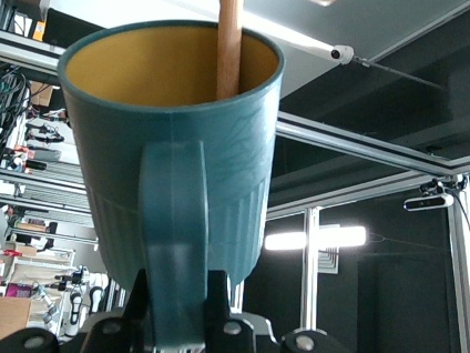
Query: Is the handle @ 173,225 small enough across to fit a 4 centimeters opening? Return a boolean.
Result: True
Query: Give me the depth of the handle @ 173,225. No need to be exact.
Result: Roughly 4 inches.
